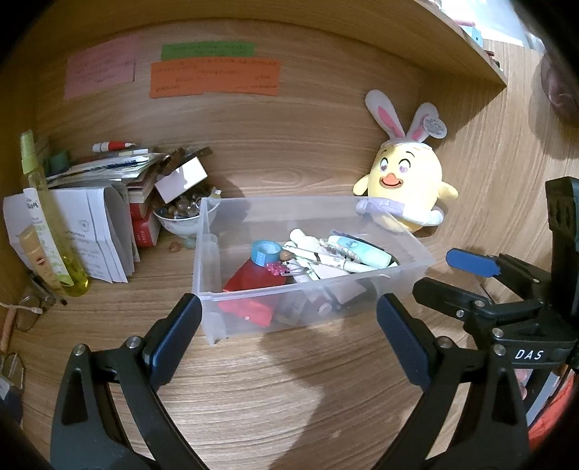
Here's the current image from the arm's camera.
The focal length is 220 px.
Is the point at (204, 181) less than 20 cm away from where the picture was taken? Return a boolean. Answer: false
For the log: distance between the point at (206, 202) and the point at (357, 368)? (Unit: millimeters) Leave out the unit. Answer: 259
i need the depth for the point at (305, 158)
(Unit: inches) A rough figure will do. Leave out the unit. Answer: 16
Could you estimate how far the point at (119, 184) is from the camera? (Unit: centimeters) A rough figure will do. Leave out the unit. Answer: 19
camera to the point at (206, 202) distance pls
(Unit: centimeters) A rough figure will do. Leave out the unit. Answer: 27
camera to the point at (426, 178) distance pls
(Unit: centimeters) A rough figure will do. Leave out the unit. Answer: 32
